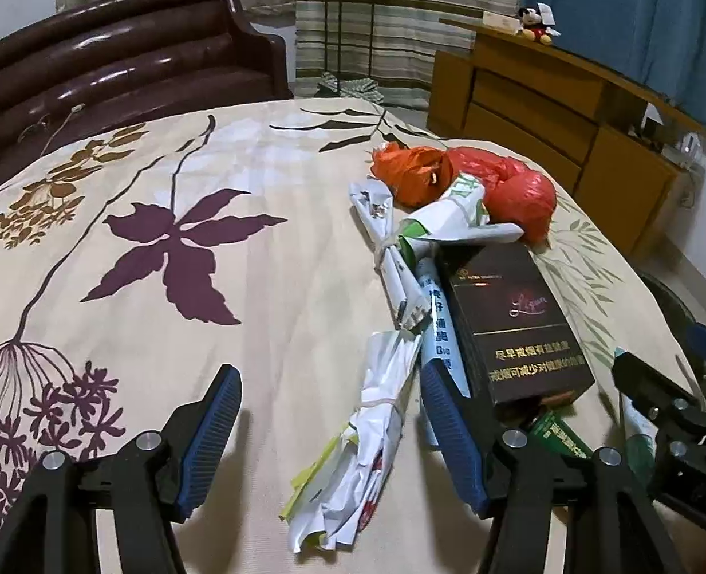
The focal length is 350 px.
**Question:** Check if pixel (258, 258) is closer to camera than pixel (245, 402). Answer in JSON.
**Answer:** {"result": false}

**Question:** Which would the camera see as farther away: pixel (138, 381) or pixel (104, 210)? Answer in JSON.
**Answer:** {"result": "pixel (104, 210)"}

**Question:** Out of pixel (377, 257) and pixel (206, 82), which one is the farther away? Answer in JSON.
**Answer:** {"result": "pixel (206, 82)"}

**Question:** How far is pixel (377, 257) located from pixel (258, 258) in cm? Answer in JSON.
**Answer:** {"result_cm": 6.6}

**Question:** In the actual world, pixel (206, 82) is how far from pixel (138, 381) in cm? Answer in JSON.
**Answer:** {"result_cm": 180.1}

**Question:** How far does pixel (216, 310) lie from the point of view of this shot in cm? Answer in JSON.
**Answer:** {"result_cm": 16.3}

**Question:** Let me check the distance from pixel (104, 210) to pixel (216, 310). (in cm) Answer in JSON.
**Answer:** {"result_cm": 15.4}

